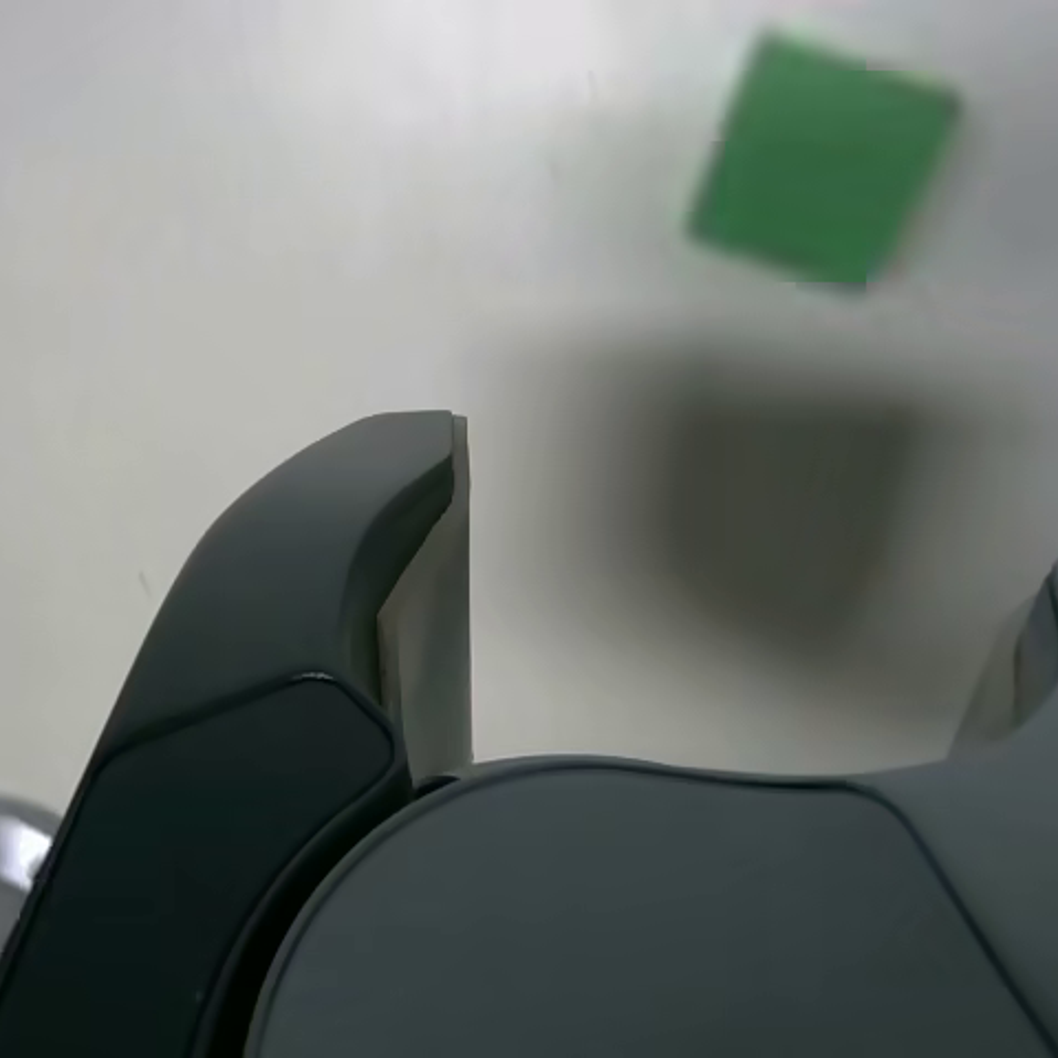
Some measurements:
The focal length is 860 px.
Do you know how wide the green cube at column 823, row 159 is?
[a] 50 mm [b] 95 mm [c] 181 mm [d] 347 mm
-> [a] 50 mm
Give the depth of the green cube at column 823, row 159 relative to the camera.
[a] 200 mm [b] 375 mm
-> [a] 200 mm
